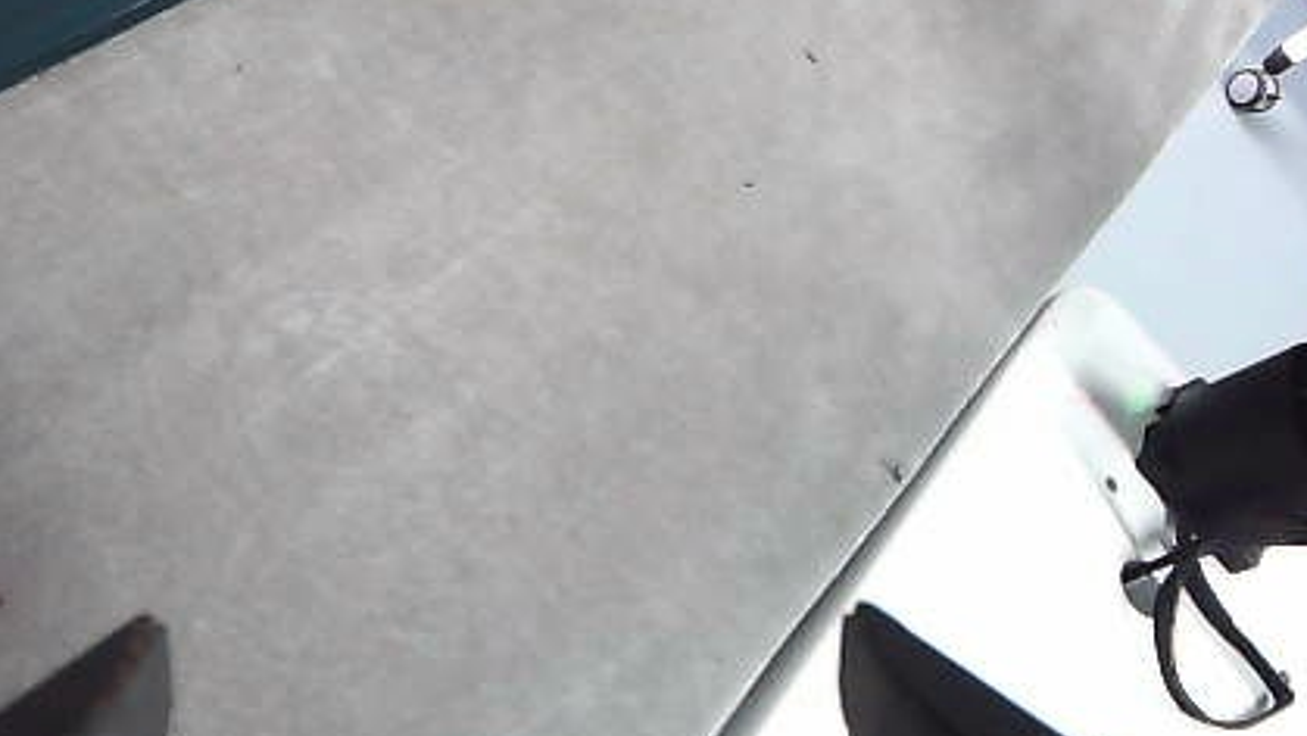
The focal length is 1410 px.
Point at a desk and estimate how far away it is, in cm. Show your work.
Location: (425, 279)
Edge pixels: (38, 78), (780, 638)
Span in the image = sqrt((780 - 38)^2 + (638 - 78)^2) = 930 px
Physical span: about 25.6 cm
Depth = focal length * physical span / span in the image = 1410 * 25.6 / 930 = 38.8 cm
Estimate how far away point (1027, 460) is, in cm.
48.7
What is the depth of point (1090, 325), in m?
0.534
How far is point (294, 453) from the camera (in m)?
0.358
